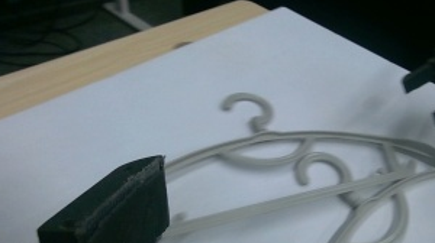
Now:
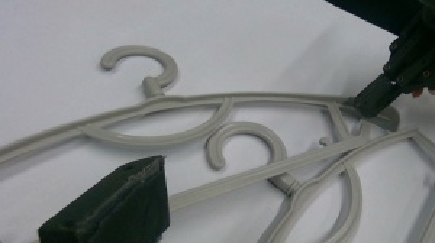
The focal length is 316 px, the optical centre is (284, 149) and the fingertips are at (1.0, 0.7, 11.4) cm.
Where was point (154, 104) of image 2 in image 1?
[260, 136]
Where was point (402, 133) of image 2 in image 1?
out of view
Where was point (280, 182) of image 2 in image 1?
[348, 198]
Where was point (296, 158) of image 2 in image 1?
[359, 181]
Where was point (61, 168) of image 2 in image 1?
[204, 176]
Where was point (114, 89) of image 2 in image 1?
[231, 124]
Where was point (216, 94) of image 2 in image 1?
[302, 131]
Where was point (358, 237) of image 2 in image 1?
out of view
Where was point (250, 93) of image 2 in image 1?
[326, 132]
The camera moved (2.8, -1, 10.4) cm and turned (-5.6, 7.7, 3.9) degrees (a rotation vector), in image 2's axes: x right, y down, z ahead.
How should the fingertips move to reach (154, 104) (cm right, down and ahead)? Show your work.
Match in image 1: (260, 136)
Lens distortion: small
Corrected for the turn = (260, 136) rotated by (5.6, -7.7, -3.9) degrees = (214, 107)
Shift in x = 214 - 154 = 60 px
Pixels from centre = 214 - 284 = -70 px
Depth = (focal length × move right - pixels from centre × move ahead) / shift = (316 × 2.8 - (-70) × 10.4) / 60 = (884.8 - (-728)) / 60 = 1612.8 / 60 = 26.9 cm
Right of the camera = (x - centre x) × depth / focal length = (154 - 284) × 26.9 / 316 = -11.1 cm
Down from the camera = (y - centre y) × depth / focal length = (104 - 149) × 26.9 / 316 = -3.8 cm
From the fingertips = (right, down, depth) - fingertips = (-11.1, -3.8, 26.9) - (1.0, 0.7, 11.4) = (-12.1, -4.5, 15.5) cm
Would the fingertips close on that exact spot? no
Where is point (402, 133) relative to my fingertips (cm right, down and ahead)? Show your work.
Match in image 1: out of view, so can't triangulate
Depth ≈ 32.5 cm
Right of the camera = (x - centre x) × depth / focal length = (402 - 284) × 32.5 / 316 = 12.1 cm
Down from the camera = (y - centre y) × depth / focal length = (133 - 149) × 32.5 / 316 = -1.6 cm
From the fingertips = (right, down, depth) - fingertips = (12.1, -1.6, 32.5) - (1.0, 0.7, 11.4) = (11.1, -2.3, 21.1) cm
Would the fingertips close on that exact spot? no
